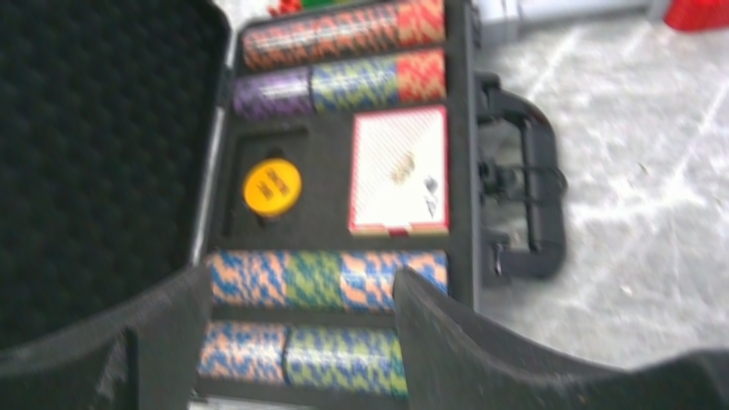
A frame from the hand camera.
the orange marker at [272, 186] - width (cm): 5.0
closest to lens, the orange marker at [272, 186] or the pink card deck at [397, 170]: pink card deck
